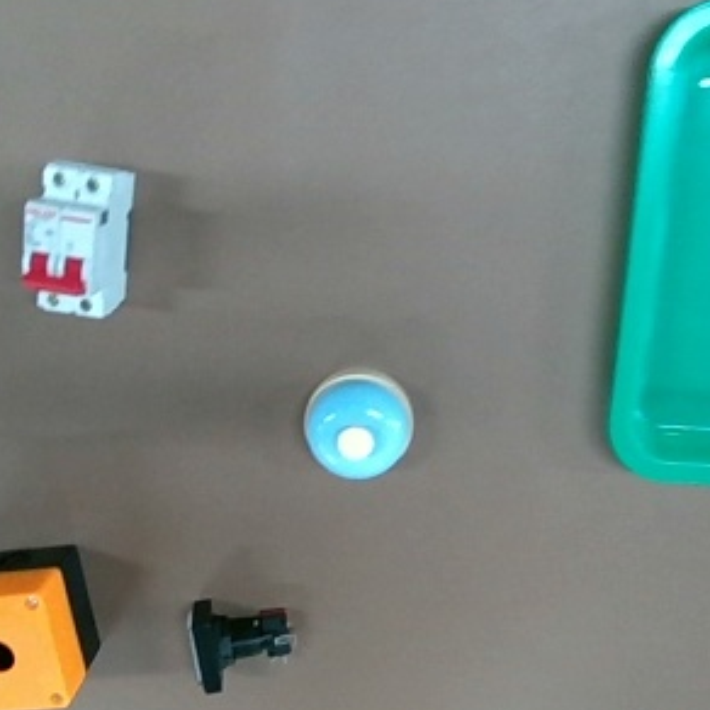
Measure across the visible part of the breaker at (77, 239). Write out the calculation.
Real span ≈ 5.6 cm
Edges: (25, 235), (127, 244)
Span in pixels = √((127 − 25)² + (244 − 235)²) = 102 px
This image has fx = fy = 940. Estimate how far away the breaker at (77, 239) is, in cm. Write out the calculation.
Depth = focal length × real span / span in pixels = 940 × 5.6 / 102 = 51.6 cm
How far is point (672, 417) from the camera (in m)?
0.567
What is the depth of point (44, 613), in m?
0.542
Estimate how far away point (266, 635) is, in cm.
60.0
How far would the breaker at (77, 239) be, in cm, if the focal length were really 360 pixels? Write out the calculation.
Depth = focal length × real span / span in pixels = 360 × 5.6 / 102 = 19.8 cm
